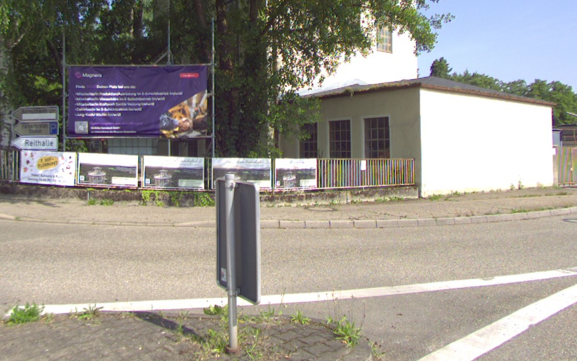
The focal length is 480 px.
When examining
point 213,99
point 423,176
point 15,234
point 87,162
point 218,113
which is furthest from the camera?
point 423,176

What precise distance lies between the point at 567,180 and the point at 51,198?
2269 centimetres

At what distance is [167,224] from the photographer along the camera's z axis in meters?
8.78

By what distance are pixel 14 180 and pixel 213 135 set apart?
575cm

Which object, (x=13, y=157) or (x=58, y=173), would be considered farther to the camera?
(x=13, y=157)

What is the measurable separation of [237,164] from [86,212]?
3.55m

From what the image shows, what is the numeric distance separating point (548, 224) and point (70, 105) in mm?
10949

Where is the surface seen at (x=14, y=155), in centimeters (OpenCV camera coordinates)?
(-742, -62, 1212)

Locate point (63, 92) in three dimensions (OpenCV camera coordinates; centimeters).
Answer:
(-544, -204, 1092)

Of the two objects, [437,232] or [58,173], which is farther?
[58,173]

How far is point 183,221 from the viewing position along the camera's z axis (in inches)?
355

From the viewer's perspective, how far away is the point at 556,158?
22.3 metres

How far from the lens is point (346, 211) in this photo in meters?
11.0

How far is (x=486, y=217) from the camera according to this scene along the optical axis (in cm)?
1132

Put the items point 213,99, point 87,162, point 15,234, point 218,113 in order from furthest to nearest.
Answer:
point 218,113 > point 213,99 > point 87,162 > point 15,234

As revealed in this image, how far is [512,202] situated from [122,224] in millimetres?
10370

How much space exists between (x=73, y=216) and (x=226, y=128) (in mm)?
5133

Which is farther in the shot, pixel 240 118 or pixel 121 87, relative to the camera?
pixel 240 118

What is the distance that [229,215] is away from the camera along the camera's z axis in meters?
9.54

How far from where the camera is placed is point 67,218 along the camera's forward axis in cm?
886

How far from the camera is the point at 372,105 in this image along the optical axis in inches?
647

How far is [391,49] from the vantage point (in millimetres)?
24686

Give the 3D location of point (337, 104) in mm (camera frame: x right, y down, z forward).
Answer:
(1735, -2632, 17520)
